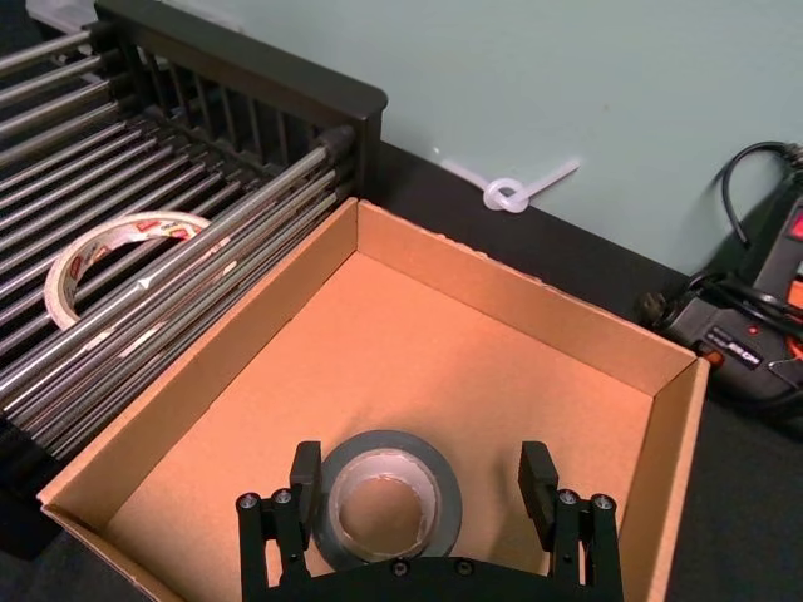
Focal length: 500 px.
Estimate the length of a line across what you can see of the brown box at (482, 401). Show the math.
Real size ≈ 23.6 cm
Edges: (134, 401), (701, 401)
Size in pixels = 701 - 134 = 567 px
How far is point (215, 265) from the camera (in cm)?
21.2
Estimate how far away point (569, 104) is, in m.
0.290
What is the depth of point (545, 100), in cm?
29.7
